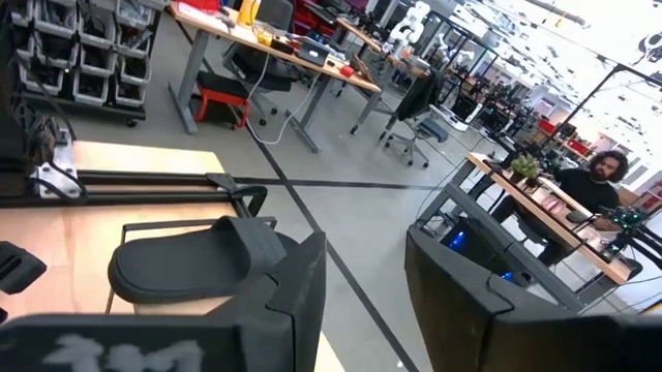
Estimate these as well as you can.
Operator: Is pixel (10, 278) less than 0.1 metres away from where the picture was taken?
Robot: no
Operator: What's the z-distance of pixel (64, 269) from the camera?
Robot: 0.47 metres
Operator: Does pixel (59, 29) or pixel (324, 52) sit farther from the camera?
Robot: pixel (324, 52)
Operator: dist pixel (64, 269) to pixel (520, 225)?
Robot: 2.88 metres
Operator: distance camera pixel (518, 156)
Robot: 2.48 metres
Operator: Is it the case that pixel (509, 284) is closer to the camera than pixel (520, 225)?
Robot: yes
